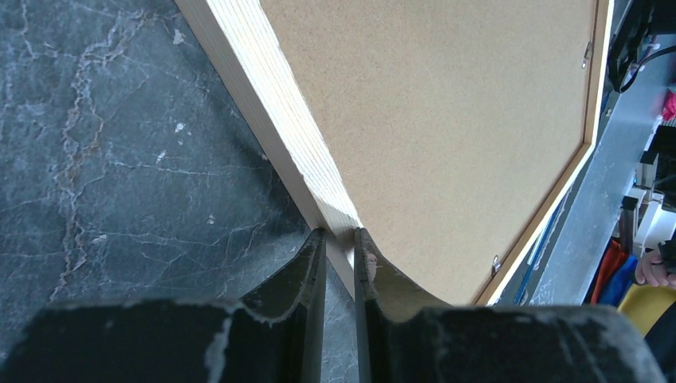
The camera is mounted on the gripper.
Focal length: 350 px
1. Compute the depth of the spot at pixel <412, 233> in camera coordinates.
Maybe 0.203m.
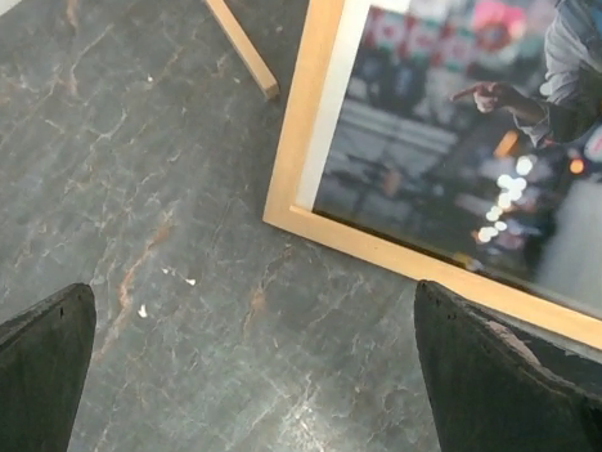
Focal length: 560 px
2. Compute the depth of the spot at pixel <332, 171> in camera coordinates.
Maybe 0.401m.
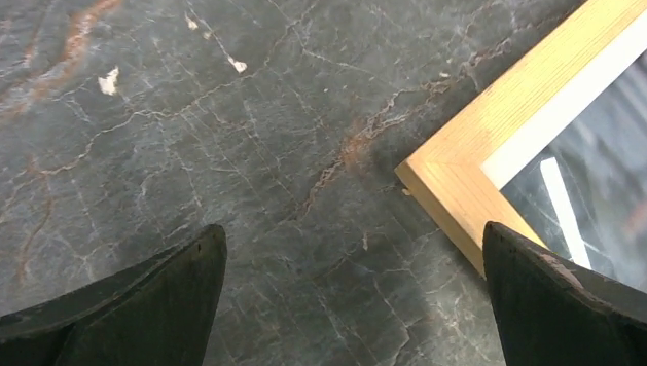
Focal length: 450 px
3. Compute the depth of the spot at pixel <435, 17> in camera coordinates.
Maybe 0.191m.
